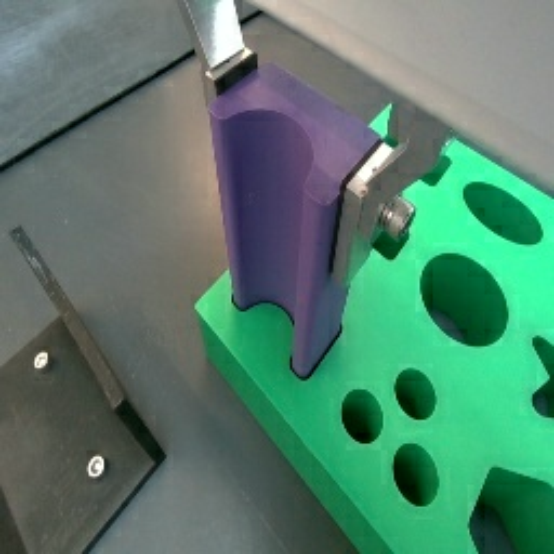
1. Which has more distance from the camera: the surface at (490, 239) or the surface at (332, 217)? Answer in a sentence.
Of the pair the surface at (332, 217) and the surface at (490, 239), the one farther out is the surface at (490, 239).
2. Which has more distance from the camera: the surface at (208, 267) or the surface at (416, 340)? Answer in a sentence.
Of the pair the surface at (416, 340) and the surface at (208, 267), the one farther out is the surface at (208, 267).
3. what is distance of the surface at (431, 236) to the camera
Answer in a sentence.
Along the camera's viewing axis, the surface at (431, 236) is 22.6 centimeters out.
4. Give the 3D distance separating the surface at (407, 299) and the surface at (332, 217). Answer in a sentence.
The straight-line distance between the surface at (407, 299) and the surface at (332, 217) is 11.7 centimeters.
